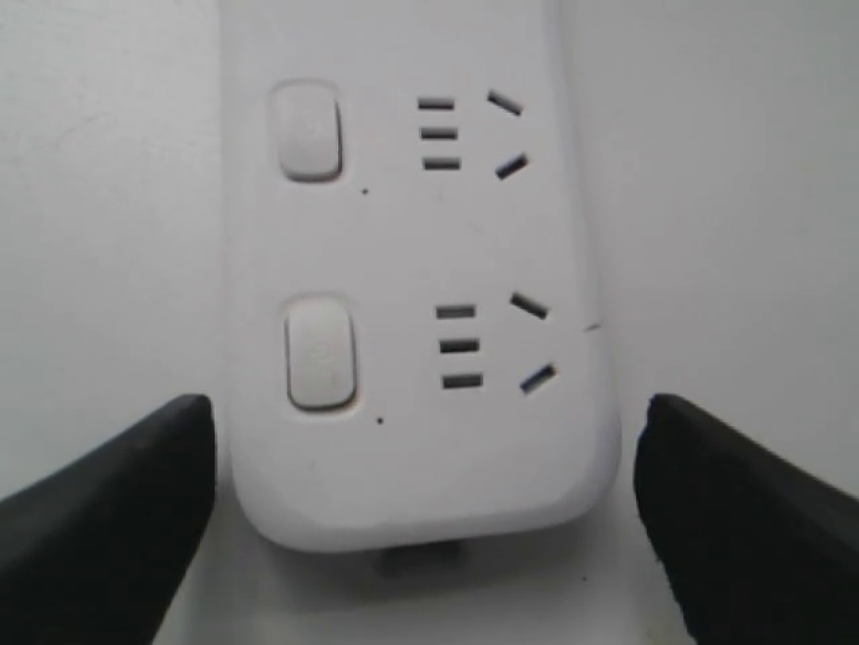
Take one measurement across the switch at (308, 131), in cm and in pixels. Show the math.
Actual size ≈ 1.2 cm
Endpoints: (274, 134), (338, 129)
Size in pixels = √((338 - 274)² + (134 - 129)²) = 64 px
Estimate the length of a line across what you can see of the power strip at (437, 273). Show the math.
Actual size ≈ 6.8 cm
Endpoints: (229, 276), (591, 271)
Size in pixels = √((591 - 229)² + (276 - 271)²) = 362 px
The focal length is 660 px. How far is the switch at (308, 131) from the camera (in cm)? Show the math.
Depth = focal length × actual size / size in pixels = 660 × 1.2 / 64 = 12.4 cm
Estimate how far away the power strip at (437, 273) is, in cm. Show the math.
Depth = focal length × actual size / size in pixels = 660 × 6.8 / 362 = 12.4 cm
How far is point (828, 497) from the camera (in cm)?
8.2
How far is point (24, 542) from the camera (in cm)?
6.9
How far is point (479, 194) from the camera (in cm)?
12.8
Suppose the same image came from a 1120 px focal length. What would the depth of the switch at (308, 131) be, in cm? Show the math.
Depth = focal length × actual size / size in pixels = 1120 × 1.2 / 64 = 21.0 cm
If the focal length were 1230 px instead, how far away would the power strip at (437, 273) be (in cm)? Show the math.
Depth = focal length × actual size / size in pixels = 1230 × 6.8 / 362 = 23.1 cm
